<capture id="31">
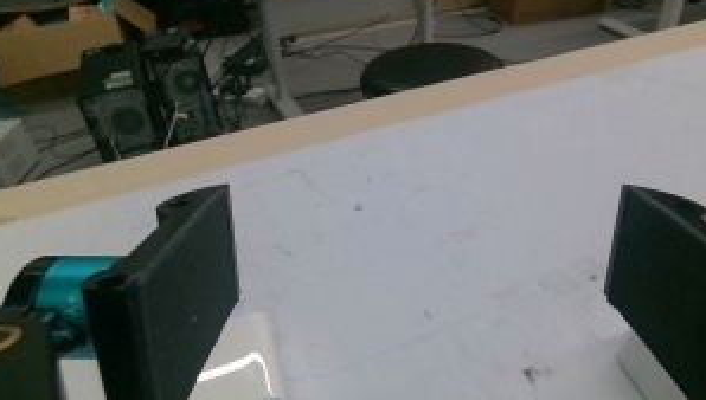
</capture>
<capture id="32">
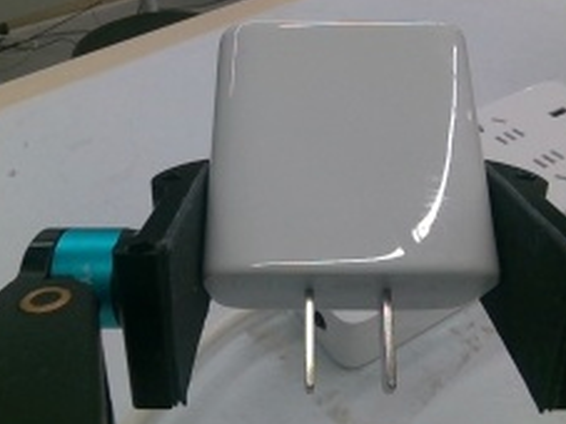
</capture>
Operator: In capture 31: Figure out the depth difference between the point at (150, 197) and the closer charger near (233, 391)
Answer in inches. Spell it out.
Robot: Six inches
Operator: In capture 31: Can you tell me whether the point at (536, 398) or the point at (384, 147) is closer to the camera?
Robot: The point at (536, 398)
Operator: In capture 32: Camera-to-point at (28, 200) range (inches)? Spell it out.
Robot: Thirteen inches
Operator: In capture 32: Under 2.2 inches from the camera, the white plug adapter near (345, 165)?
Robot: No
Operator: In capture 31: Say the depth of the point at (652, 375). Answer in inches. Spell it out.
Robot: Eight inches
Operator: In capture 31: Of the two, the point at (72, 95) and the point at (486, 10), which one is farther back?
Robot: The point at (486, 10)
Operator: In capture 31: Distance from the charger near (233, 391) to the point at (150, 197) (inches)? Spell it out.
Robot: Eight inches
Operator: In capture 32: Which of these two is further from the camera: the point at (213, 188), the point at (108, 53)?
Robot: The point at (108, 53)
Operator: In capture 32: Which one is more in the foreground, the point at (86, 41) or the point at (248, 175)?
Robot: The point at (248, 175)
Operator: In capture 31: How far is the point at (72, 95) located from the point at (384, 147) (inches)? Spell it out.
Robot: Ninety-six inches
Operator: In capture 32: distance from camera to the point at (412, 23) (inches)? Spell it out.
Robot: Five inches
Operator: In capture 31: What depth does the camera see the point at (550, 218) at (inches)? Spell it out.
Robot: Twelve inches
